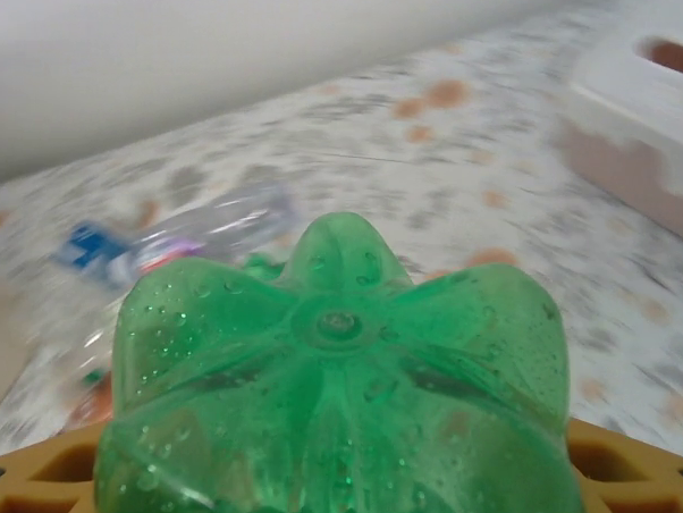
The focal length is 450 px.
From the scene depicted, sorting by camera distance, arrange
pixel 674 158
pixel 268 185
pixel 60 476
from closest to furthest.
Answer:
pixel 60 476 < pixel 674 158 < pixel 268 185

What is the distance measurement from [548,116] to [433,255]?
6.57 inches

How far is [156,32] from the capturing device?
0.511 m

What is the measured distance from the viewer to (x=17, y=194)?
2.035 ft

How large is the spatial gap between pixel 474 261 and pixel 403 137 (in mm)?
153

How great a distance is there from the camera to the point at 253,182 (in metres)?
0.478

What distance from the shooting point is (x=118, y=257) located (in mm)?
433

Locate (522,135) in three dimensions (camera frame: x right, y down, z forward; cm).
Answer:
(16.0, -10.7, 39.7)

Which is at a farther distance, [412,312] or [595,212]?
[595,212]

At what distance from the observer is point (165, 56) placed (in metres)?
0.538

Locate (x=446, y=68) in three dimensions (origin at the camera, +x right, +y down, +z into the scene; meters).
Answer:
(0.109, -0.195, 0.465)

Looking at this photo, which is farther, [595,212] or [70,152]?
[70,152]

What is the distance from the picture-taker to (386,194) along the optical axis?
16.31 inches

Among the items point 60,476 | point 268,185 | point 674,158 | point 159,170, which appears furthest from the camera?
point 159,170

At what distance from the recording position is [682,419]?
0.267 m

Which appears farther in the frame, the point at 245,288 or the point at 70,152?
the point at 70,152

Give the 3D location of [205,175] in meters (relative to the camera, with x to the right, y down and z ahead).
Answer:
(-0.155, -0.093, 0.508)

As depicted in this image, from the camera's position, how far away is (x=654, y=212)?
316 mm

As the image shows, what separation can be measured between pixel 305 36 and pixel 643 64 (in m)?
0.360

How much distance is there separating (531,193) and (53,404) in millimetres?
479

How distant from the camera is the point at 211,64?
54.9 cm

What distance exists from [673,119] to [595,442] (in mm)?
274

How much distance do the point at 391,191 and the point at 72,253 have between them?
312mm
